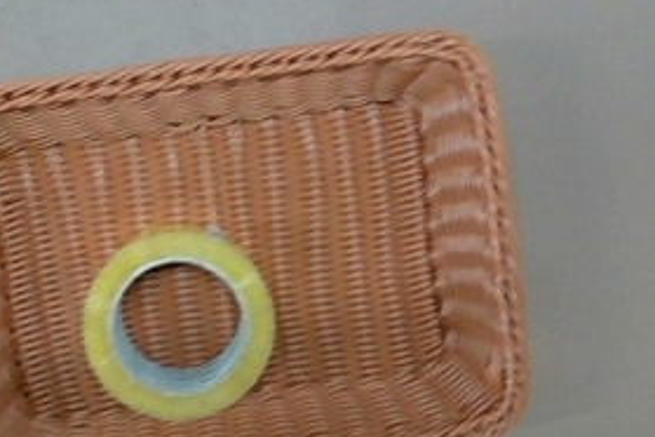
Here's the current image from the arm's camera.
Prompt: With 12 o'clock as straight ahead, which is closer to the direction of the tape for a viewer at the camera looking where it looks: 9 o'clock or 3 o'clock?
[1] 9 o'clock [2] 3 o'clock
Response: 1

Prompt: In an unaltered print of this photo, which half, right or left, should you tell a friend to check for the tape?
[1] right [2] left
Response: 2

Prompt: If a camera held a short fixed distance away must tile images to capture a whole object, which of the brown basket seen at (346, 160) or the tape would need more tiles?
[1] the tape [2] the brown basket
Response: 2

